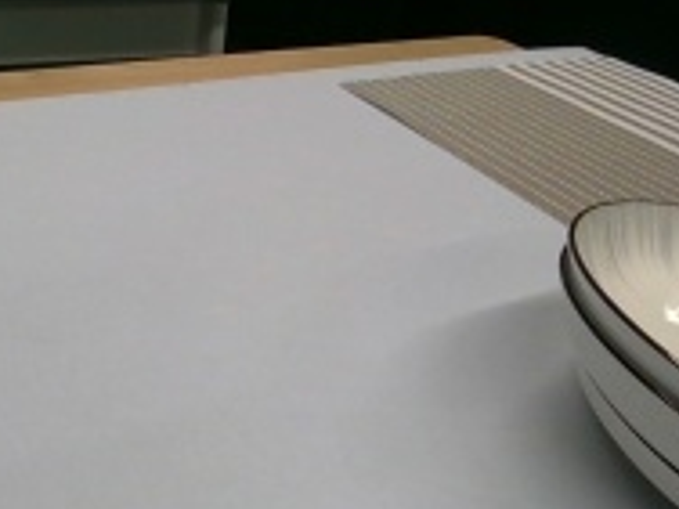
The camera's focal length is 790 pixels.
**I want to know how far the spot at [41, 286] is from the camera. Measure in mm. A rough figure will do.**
~287 millimeters

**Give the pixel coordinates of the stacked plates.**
[669, 279]

